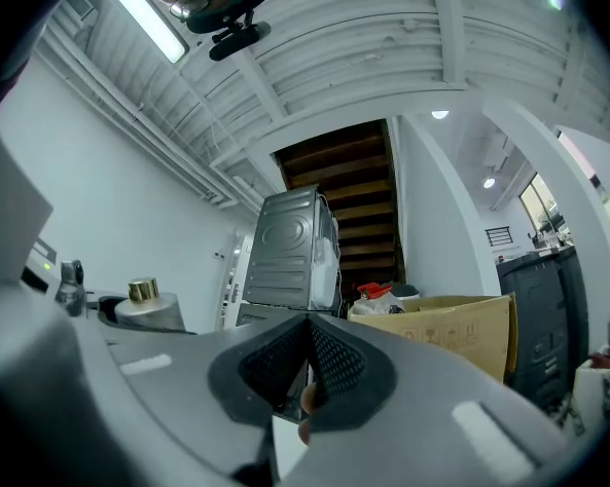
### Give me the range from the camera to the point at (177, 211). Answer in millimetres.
Roughly 1775 millimetres.

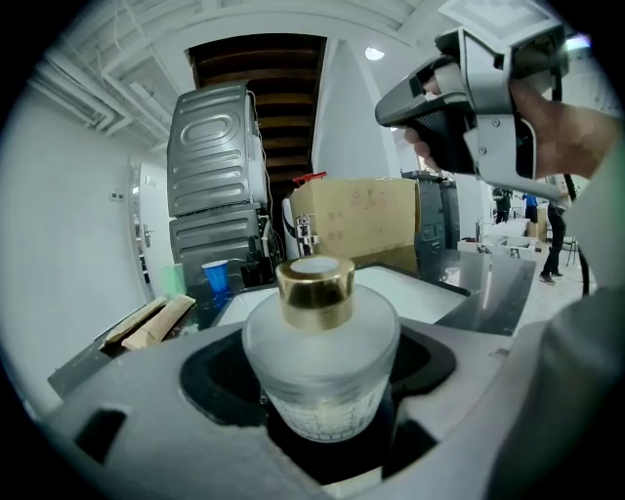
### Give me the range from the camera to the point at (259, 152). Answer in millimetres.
Roughly 794 millimetres.

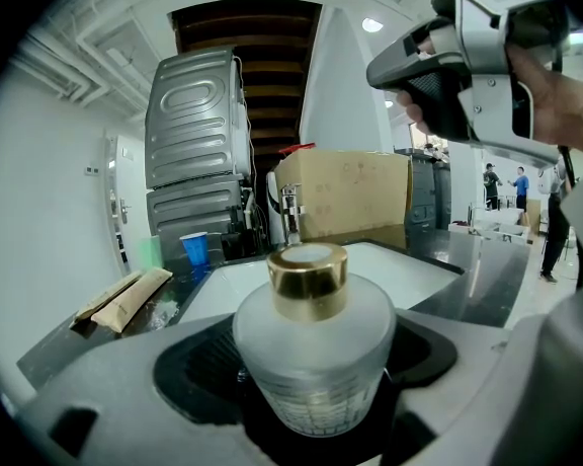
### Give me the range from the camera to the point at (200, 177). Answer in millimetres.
Roughly 651 millimetres.

